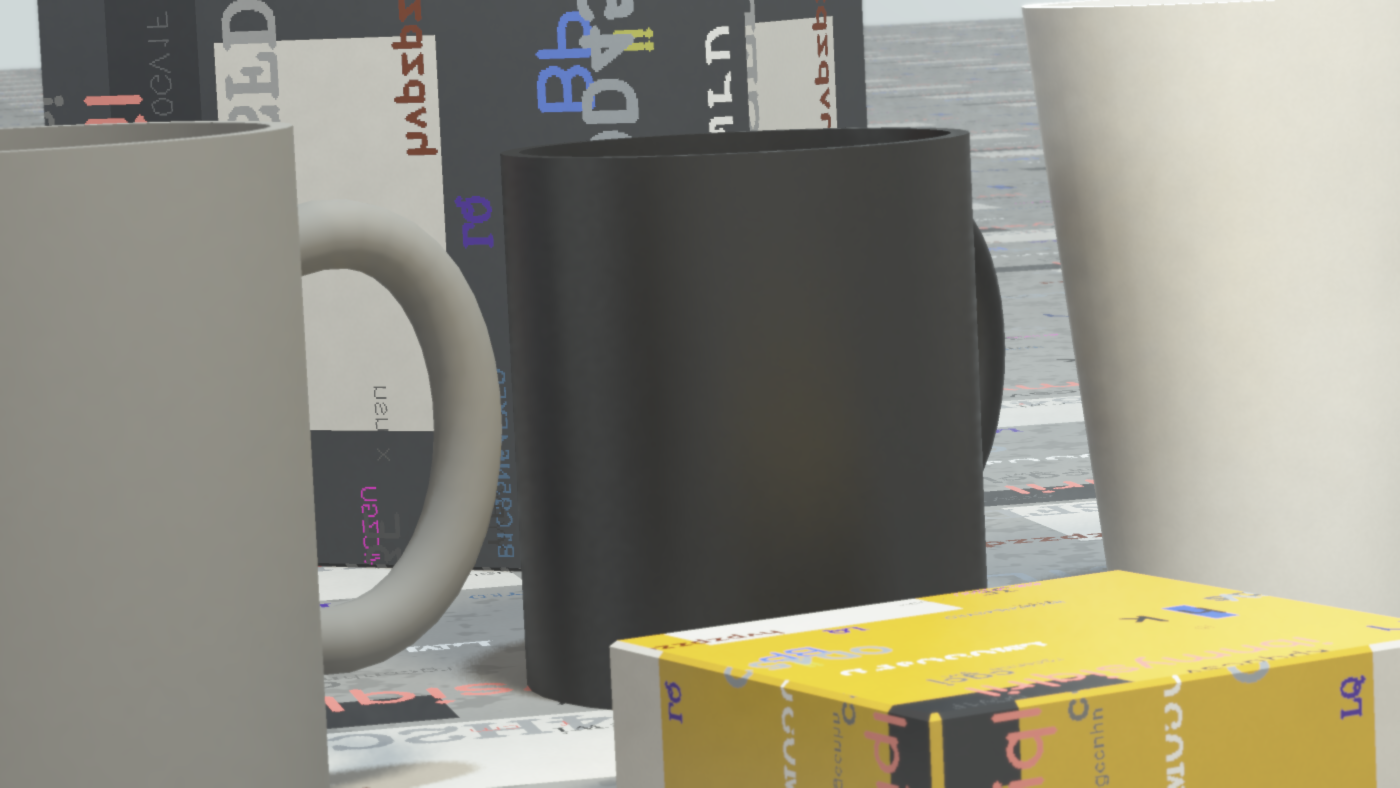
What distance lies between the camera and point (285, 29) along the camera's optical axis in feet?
2.772

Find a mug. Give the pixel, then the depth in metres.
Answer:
(198, 456), 0.559 metres

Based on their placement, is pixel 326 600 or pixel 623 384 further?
pixel 326 600

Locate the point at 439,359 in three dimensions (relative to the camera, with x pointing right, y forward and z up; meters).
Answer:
(-0.038, 0.623, 0.005)

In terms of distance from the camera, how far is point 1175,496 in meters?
0.720

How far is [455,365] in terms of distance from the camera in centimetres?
62.3

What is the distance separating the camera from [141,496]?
55.3 centimetres

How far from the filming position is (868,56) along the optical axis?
410.3 centimetres

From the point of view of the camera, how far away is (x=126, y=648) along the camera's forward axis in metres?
0.554

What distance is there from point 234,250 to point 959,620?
0.121 m

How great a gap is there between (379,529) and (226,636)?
0.285 meters

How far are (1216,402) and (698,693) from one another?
15.5 cm

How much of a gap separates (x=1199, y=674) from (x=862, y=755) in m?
0.046

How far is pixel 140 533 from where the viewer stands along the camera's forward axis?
1.816 ft

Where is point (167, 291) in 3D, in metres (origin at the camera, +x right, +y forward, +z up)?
(-0.068, 0.554, 0.013)

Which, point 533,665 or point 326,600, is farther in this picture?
point 326,600

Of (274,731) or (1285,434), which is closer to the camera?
(274,731)

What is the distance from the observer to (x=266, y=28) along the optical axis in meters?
0.847
